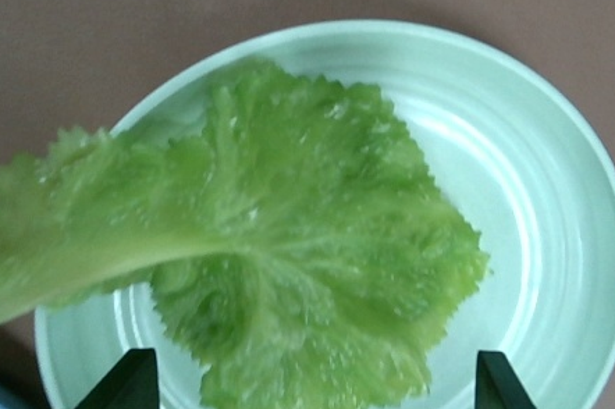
* **the mint plate seen at (x=557, y=241) side relative to gripper (left/right):** Right
* **move to the crinkled lettuce seen at (x=305, y=253) in tool frame:** 0.1 inches to the left, 1.6 inches up and 0.3 inches back
* **fingertips to the mint plate seen at (x=557, y=241) along approach axis:** 1.5 inches
